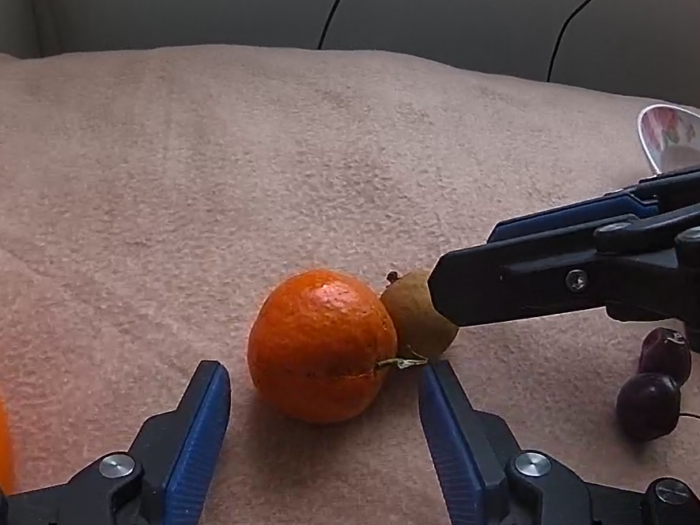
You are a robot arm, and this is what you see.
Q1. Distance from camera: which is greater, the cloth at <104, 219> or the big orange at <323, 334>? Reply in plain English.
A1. For the cloth at <104, 219> versus the big orange at <323, 334>, the deeper object is the cloth.

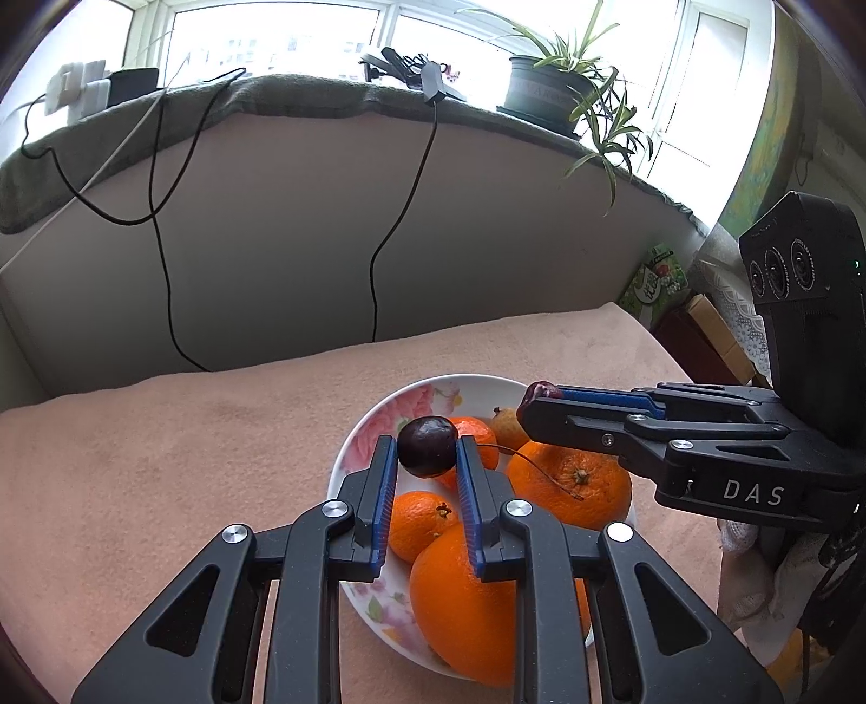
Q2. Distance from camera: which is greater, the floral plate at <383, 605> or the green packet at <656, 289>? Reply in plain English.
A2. For the floral plate at <383, 605> versus the green packet at <656, 289>, the deeper object is the green packet.

